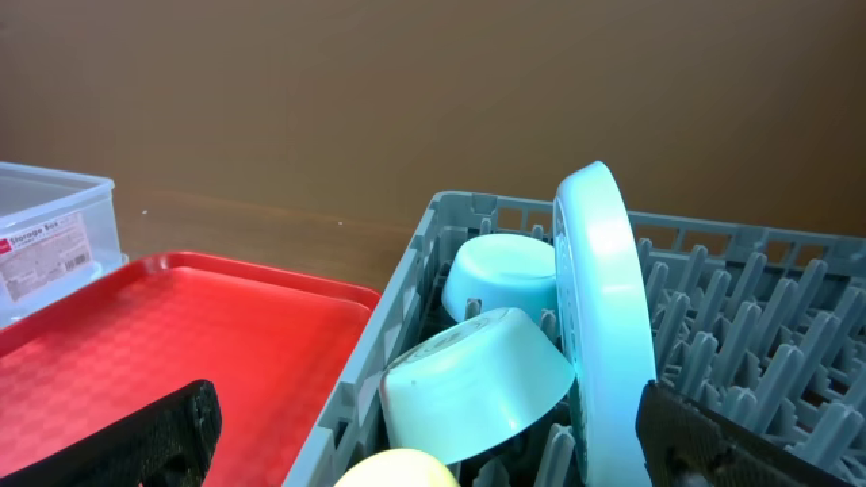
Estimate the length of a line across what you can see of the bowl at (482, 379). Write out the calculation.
Real size ≈ 10.0 cm
Edge pixels: (387, 431), (552, 344)
Size in the image = √((552 − 387)² + (431 − 344)²) = 187 px
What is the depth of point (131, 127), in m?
0.697
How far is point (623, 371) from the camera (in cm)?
15.4
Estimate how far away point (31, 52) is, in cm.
68.3
